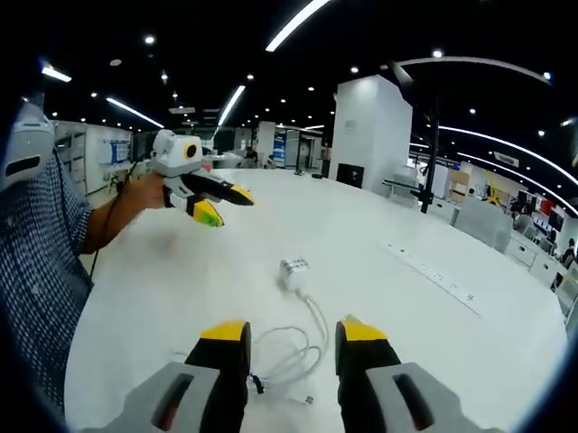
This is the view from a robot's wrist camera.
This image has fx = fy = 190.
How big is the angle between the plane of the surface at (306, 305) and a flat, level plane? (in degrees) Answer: 0°
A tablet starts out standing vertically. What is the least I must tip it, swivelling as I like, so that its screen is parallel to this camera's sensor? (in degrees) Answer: 19°
